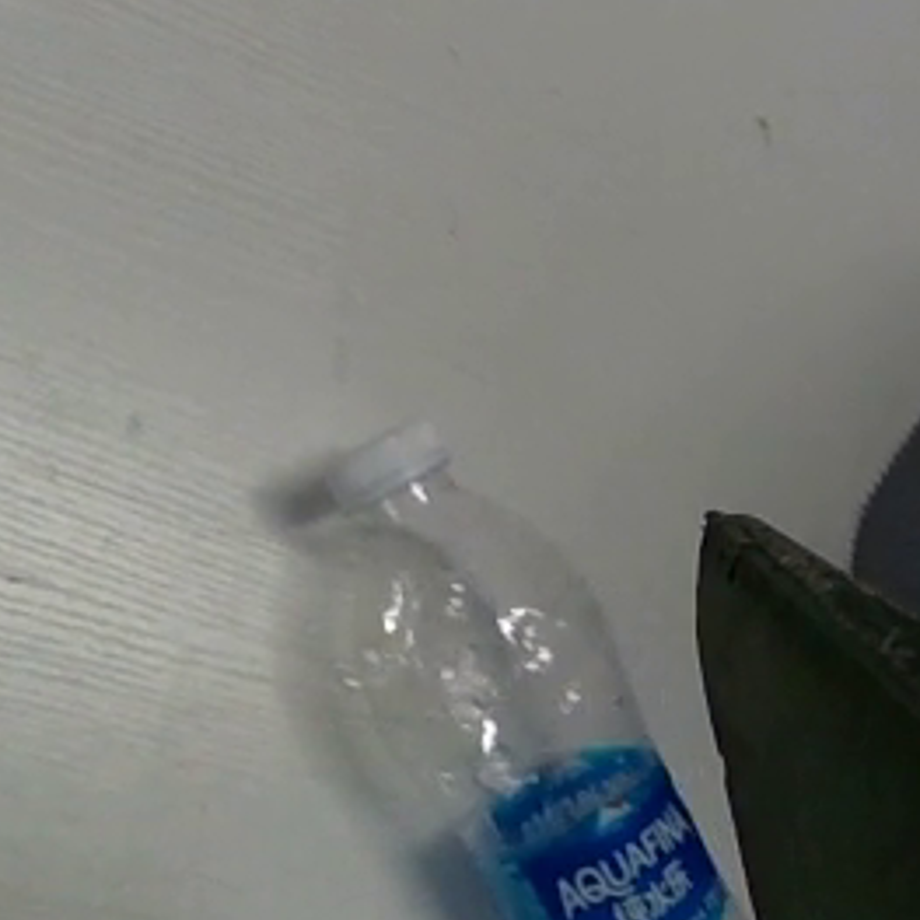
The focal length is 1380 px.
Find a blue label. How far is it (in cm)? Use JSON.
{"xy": [599, 837], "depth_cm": 33.2}
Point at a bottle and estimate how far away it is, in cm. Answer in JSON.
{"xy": [491, 708], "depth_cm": 34.8}
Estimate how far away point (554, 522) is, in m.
0.41
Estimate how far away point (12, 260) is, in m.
0.36
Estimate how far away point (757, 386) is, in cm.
46.0
